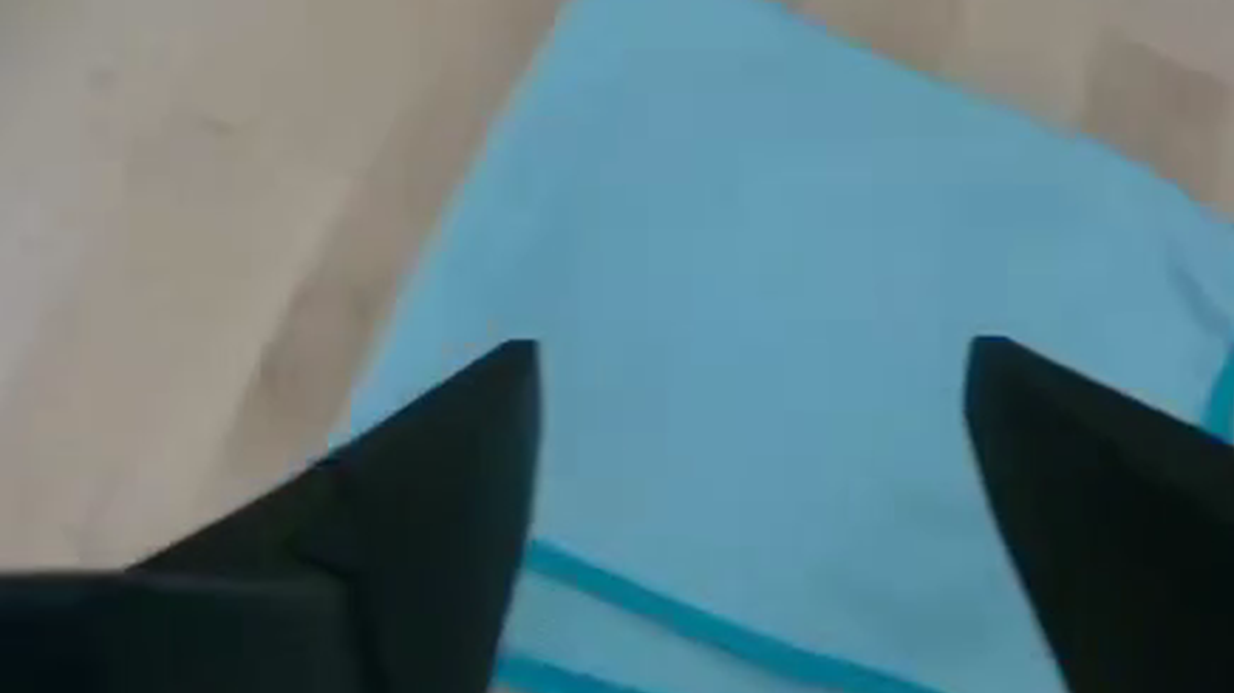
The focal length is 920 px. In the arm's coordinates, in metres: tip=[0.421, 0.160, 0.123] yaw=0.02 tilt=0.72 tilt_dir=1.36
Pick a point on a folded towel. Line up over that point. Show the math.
Folded towel: pixel (810, 360)
Going straight down, the gripper lands at: (617, 475)
Error right in the image ≈ 0.052 m
Error up in the image ≈ 0.030 m
Image right, in the arm's axes = (cos(yaw), sin(yaw)) = (cos(0.02), sin(0.02)) = (1.000, 0.020)
Image up, in the arm's axes = (-sin(yaw), cos(yaw)) = (-0.020, 1.000)
Move = error right × image right + error up × image up = 0.052 × (1.000, 0.020) + 0.030 × (-0.020, 1.000) = (0.051, 0.031) m
New position = tip + move = (0.421, 0.160) + (0.051, 0.031) = (0.472, 0.191) m
Length of the move = √(0.051² + 0.031²) = 0.060 m
Lined up already (within 0.02 m)? 0.060 ≥ 0.02, so no
